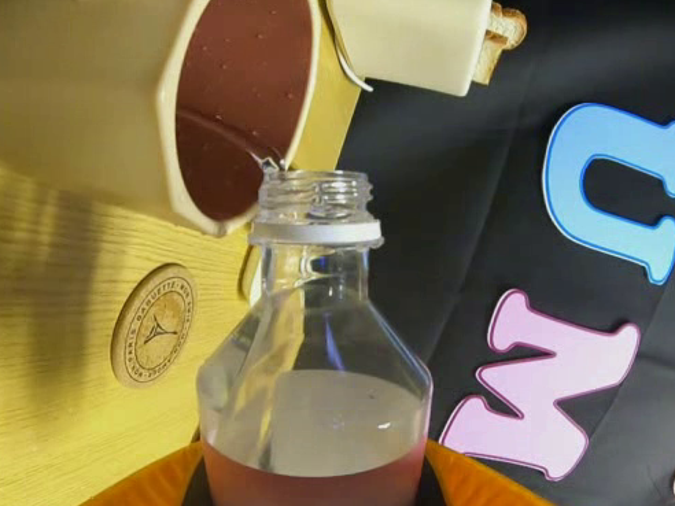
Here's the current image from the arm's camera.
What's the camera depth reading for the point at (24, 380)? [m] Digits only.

0.171

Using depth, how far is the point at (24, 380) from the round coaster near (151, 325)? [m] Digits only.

0.121

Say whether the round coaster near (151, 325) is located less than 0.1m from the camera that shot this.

no

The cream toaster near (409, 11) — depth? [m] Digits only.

0.338

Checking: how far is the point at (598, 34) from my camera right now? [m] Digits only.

0.678

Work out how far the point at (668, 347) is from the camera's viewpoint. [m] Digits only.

0.653

